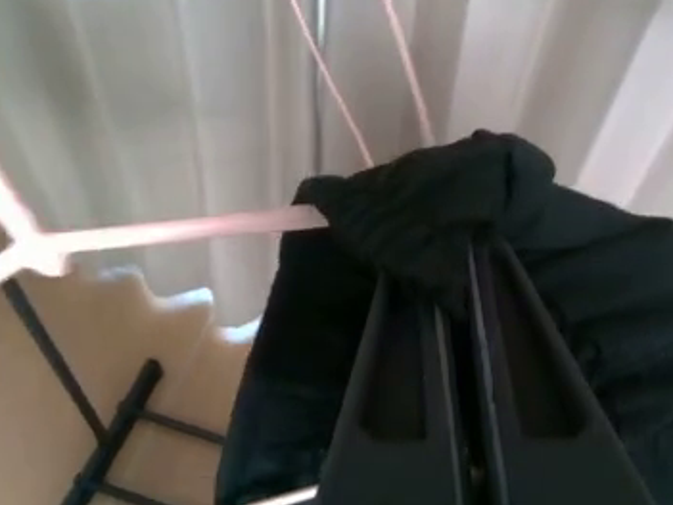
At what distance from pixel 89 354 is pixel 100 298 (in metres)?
0.161

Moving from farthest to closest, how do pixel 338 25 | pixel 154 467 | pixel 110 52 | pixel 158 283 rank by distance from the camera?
pixel 158 283 > pixel 154 467 > pixel 110 52 > pixel 338 25

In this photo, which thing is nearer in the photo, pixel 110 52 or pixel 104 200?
pixel 110 52

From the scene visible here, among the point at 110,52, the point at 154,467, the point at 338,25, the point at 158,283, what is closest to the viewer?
the point at 338,25

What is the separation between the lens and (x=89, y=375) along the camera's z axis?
57.67 inches

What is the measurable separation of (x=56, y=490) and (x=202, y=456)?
28.9cm

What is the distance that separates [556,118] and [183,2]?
0.566 meters

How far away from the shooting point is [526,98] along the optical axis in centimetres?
90.1

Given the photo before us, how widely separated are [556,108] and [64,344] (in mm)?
1226

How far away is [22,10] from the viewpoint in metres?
1.081

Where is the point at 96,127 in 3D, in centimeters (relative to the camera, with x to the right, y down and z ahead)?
(-45.9, -23.9, 125.2)

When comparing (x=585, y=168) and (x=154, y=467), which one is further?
(x=154, y=467)

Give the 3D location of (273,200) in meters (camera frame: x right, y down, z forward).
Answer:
(-0.122, -0.101, 1.248)

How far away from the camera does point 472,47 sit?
0.825m

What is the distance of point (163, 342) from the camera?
5.014ft

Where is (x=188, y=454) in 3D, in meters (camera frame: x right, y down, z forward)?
(-0.314, 0.432, 1.349)

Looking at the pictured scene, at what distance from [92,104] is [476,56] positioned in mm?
736

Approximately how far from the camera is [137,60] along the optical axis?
3.496ft

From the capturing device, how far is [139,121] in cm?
118.4

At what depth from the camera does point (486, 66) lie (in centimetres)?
85.4

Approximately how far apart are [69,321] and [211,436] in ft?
1.595

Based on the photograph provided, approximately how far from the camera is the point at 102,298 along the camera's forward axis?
1.608 metres
